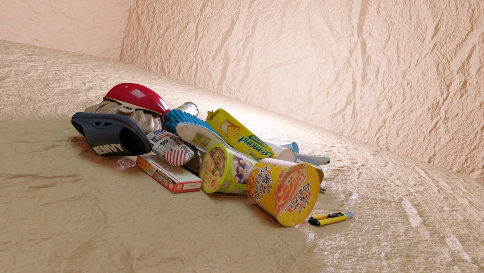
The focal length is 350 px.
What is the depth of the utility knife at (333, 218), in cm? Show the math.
Opposite edges: (308, 221), (353, 215)
True size parallel to the image plane ≈ 11.1 cm
Apparent size = √((353 − 308)² + (221 − 215)²) = 45 px
Depth = focal length × true size / apparent size = 350 × 11.1 / 45 = 86.3 cm
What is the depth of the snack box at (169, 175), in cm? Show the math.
Opposite edges: (139, 155), (197, 190)
True size parallel to the image plane ≈ 15.5 cm
Apparent size = √((197 − 139)² + (190 − 155)²) = 68 px
Depth = focal length × true size / apparent size = 350 × 15.5 / 68 = 79.8 cm
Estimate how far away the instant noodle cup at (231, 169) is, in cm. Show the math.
Opposite edges: (202, 162), (256, 162)
True size parallel to the image plane ≈ 12.6 cm
Apparent size = 256 − 202 = 54 px
Depth = focal length × true size / apparent size = 350 × 12.6 / 54 = 81.7 cm
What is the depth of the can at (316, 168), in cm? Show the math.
Opposite edges: (295, 159), (321, 182)
True size parallel to the image plane ≈ 11.1 cm
Apparent size = √((321 − 295)² + (182 − 159)²) = 35 px
Depth = focal length × true size / apparent size = 350 × 11.1 / 35 = 111.0 cm
